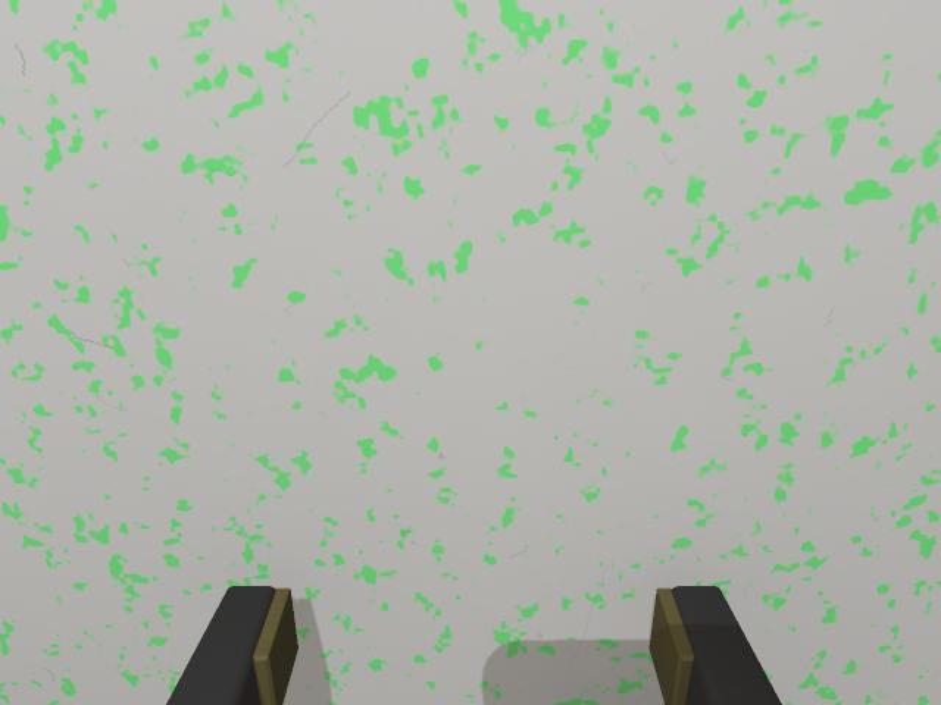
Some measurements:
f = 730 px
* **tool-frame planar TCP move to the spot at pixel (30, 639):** Left by 8.3 cm, down by 1.4 cm.
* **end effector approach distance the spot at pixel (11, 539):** 0.9 cm.
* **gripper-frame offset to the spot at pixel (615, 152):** Right by 1.9 cm, up by 7.6 cm, forward by 0.8 cm.
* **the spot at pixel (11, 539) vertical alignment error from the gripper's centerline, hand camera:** Up by 0.9 cm.
